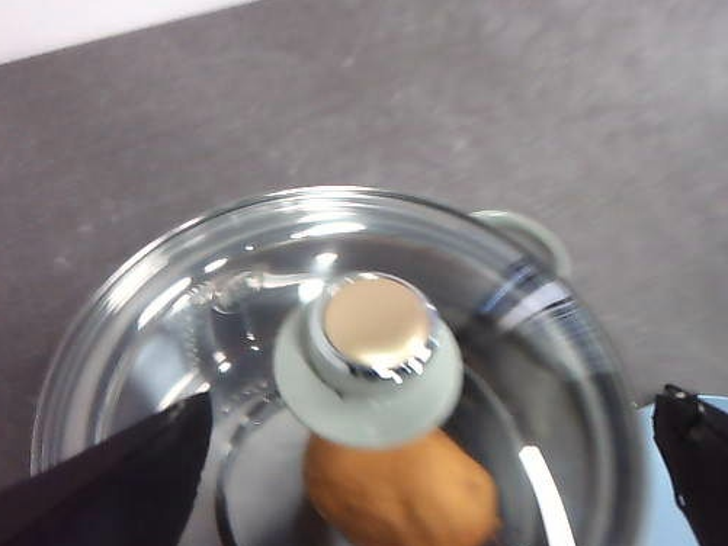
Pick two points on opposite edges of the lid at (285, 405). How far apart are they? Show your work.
Real span ≈ 24.8 cm
Opposite edges: (39, 405), (629, 405)
Span in the image = 629 − 39 = 590 px
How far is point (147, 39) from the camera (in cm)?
61.5
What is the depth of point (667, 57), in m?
0.76
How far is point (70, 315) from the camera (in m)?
0.43
